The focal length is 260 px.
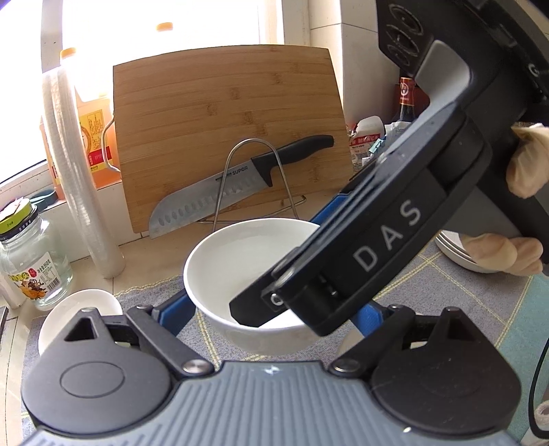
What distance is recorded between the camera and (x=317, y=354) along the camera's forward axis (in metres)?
0.220

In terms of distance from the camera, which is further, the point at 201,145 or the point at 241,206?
the point at 241,206

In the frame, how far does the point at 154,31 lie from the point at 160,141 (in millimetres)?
217

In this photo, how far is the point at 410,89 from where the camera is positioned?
39.5cm

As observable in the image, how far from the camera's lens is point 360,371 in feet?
0.180

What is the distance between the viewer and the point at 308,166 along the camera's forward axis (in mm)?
378

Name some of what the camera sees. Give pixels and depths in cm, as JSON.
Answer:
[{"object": "bamboo cutting board", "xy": [226, 137], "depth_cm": 33.3}, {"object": "knife", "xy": [240, 192], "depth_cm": 34.7}]

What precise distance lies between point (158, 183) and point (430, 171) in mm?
325

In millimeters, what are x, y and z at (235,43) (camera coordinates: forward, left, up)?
(473, 83, 433)

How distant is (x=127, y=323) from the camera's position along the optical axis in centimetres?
8.9

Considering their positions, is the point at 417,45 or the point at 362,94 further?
the point at 362,94

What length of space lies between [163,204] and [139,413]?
0.308m

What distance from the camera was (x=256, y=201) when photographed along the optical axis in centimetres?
36.2

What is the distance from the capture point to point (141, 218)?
312mm

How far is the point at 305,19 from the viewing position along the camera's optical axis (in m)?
0.428

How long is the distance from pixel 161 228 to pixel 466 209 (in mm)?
331

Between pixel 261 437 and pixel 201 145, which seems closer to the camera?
pixel 261 437

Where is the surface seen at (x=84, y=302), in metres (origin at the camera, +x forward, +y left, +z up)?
(0.218, 0.207, -0.080)
